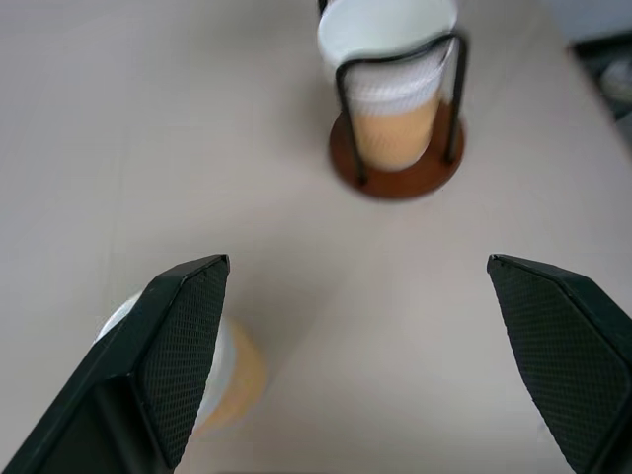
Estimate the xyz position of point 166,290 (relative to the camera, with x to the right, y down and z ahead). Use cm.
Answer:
(-2.9, 1.0, 7.4)

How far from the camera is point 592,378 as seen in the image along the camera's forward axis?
0.213 ft

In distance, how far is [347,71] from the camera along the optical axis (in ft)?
0.671

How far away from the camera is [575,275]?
7.8 centimetres

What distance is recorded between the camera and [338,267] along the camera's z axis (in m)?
0.289

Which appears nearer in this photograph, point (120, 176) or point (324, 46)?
point (324, 46)

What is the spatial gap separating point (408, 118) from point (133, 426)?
0.220 meters

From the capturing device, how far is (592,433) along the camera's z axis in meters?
0.065

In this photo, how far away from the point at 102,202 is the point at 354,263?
250 millimetres

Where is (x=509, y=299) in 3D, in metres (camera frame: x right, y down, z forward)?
(0.047, 0.015, 0.095)

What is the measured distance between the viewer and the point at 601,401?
2.47 inches

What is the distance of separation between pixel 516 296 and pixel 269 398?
0.703ft

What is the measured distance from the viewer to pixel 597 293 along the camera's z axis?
7.2 centimetres

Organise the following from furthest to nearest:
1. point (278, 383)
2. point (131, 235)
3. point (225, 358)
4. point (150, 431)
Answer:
point (131, 235) > point (278, 383) > point (225, 358) > point (150, 431)

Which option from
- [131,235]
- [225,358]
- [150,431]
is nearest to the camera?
[150,431]

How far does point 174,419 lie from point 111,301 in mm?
296

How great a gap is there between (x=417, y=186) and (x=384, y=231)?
0.042 meters

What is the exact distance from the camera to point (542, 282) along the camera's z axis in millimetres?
79

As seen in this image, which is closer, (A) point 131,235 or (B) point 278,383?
(B) point 278,383

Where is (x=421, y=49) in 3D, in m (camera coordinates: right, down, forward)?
(0.052, -0.092, 0.189)

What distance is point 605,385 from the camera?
6.2 centimetres

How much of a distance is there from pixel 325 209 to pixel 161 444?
0.253 metres

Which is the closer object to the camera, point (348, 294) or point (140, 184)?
point (348, 294)
